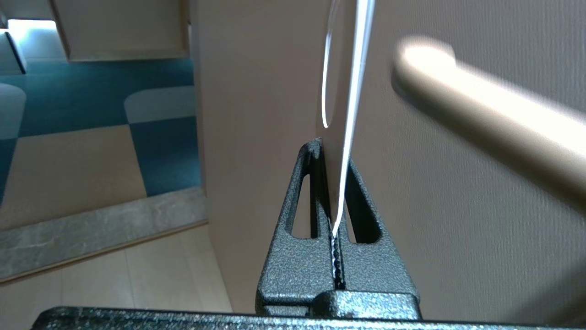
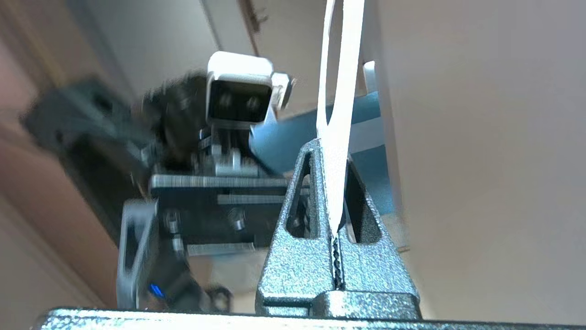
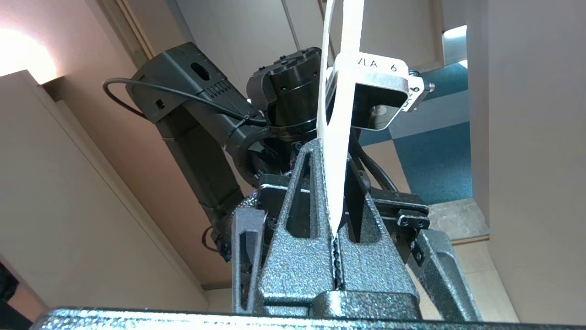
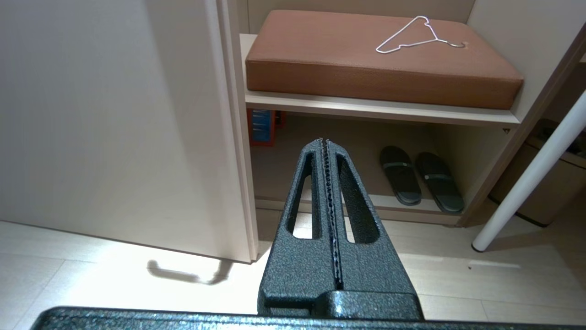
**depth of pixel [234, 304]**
0.80m

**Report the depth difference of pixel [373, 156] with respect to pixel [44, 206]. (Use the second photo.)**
1.04m

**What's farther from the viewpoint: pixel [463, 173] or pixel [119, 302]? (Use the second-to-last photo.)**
Pixel [463, 173]

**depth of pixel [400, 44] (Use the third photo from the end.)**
0.65m

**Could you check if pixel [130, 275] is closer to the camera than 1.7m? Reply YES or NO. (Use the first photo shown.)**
YES

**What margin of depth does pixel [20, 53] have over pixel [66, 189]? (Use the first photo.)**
0.84m

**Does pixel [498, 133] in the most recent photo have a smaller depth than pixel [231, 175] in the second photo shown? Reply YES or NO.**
NO

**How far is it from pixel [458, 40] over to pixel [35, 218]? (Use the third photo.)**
3.06m

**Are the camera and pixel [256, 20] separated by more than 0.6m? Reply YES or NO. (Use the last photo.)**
YES

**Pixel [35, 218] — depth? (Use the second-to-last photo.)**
0.81m

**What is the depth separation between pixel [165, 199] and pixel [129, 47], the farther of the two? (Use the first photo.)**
1.20m

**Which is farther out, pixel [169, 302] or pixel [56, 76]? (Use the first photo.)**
Pixel [56, 76]

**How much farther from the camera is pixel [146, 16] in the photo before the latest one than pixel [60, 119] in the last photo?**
0.24m

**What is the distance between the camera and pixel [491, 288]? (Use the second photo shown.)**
0.50m

